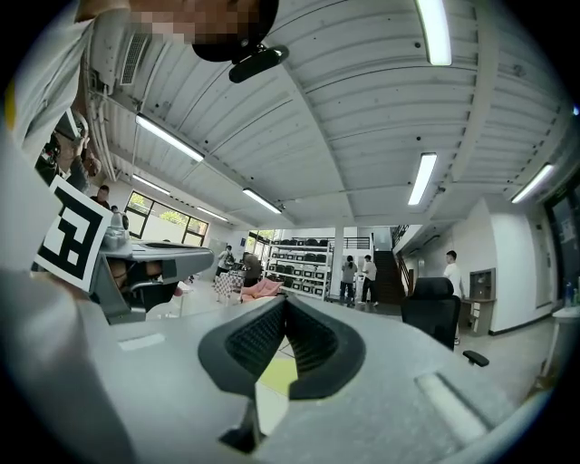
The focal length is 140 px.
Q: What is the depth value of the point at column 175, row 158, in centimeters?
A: approx. 228 cm
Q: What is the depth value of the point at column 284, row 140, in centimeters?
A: approx. 180 cm
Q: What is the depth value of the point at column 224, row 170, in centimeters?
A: approx. 241 cm
